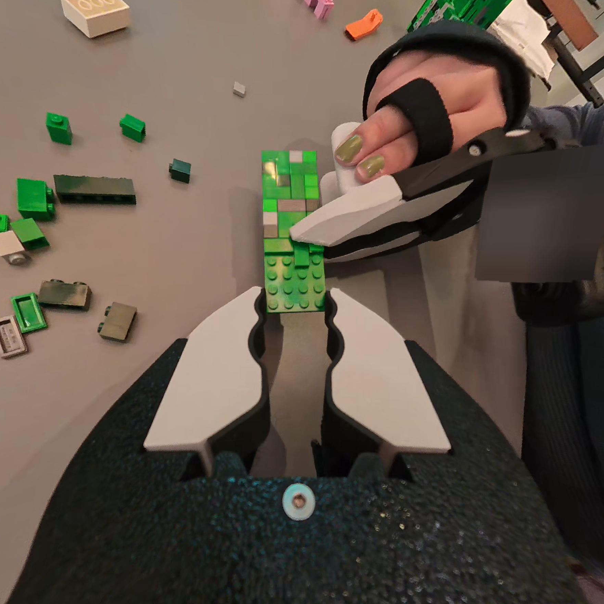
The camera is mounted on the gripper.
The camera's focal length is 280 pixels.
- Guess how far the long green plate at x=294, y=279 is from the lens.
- 14.5 centimetres
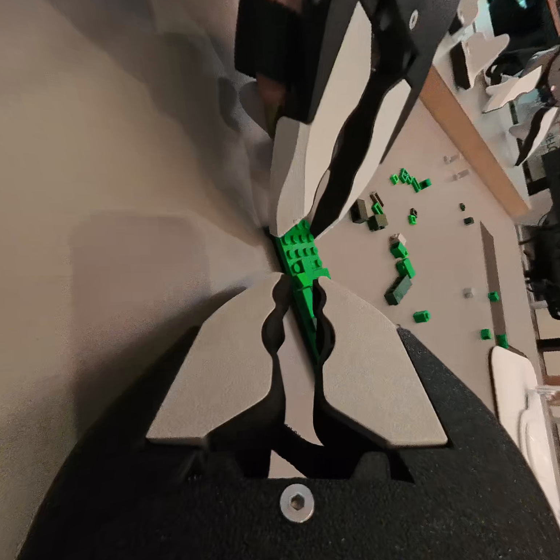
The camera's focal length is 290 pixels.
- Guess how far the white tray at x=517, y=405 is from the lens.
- 32.5 centimetres
